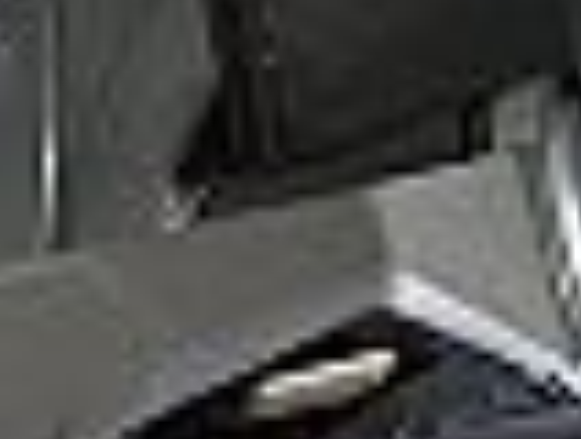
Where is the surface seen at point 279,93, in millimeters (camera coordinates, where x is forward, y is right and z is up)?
(515, -4, 67)

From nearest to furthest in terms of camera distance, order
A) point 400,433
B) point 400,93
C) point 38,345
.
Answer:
point 38,345
point 400,433
point 400,93

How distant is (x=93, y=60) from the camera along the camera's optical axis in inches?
21.73

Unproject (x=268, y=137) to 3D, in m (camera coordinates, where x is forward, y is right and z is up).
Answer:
(0.512, -0.010, 0.043)

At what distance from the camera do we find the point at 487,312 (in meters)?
0.284

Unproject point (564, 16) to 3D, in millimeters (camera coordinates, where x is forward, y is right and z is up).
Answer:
(429, 127, 95)

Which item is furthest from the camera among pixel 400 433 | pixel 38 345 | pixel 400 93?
pixel 400 93

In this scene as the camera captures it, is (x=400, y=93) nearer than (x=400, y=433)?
No

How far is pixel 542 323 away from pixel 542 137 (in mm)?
70

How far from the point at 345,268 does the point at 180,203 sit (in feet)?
0.685

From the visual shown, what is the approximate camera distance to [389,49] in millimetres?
481

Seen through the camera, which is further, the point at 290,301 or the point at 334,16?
the point at 334,16

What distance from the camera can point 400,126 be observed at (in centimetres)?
37.9

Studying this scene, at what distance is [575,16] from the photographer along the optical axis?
402mm

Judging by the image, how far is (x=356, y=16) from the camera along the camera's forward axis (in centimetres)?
49.4

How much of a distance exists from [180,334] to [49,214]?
1.284 feet

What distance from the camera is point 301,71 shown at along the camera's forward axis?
1.674ft

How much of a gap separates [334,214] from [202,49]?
0.947 feet

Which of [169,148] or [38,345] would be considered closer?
[38,345]

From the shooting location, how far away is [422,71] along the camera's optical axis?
0.469 meters

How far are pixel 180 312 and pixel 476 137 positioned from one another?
0.183 metres

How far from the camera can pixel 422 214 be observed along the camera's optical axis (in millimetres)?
273

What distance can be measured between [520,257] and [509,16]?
0.584 feet
